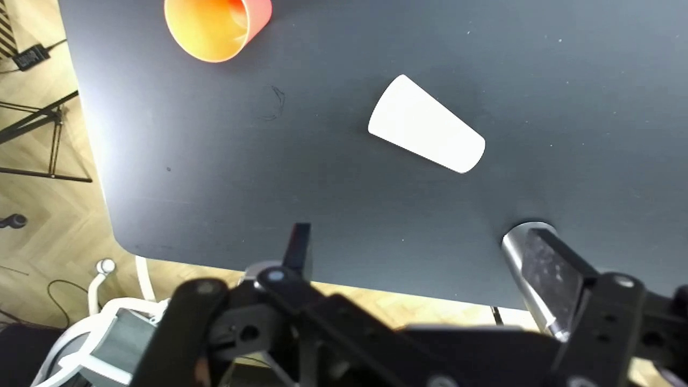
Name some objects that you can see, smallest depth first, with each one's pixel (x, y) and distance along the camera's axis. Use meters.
white cup: [405, 116], 0.576 m
white chair: [57, 369], 1.160 m
black metal stand: [53, 113], 1.368 m
black power adapter: [33, 56], 1.380 m

